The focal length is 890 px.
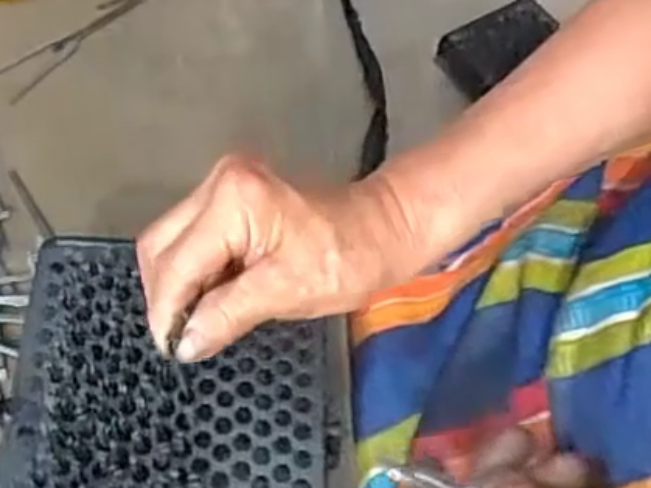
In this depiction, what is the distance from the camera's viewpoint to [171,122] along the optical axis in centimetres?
57.8

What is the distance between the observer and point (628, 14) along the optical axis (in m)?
0.386

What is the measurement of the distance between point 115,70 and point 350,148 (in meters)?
0.168

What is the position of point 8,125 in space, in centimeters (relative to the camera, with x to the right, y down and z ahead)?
(-21.1, -7.8, 56.1)

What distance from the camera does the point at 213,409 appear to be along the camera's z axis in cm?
41.2

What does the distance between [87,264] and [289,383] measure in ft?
0.371

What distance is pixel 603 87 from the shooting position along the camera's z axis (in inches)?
15.13

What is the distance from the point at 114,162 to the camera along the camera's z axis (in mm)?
561

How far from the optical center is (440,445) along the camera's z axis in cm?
48.0

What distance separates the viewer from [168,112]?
0.580 meters

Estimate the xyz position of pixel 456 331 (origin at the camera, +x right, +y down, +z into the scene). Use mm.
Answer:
(63, 43, 488)

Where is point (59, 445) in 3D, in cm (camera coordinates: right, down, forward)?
(-12.0, 8.9, 39.7)

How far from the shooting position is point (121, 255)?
1.437ft

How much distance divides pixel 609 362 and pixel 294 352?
0.132 m

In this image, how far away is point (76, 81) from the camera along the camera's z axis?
583 millimetres
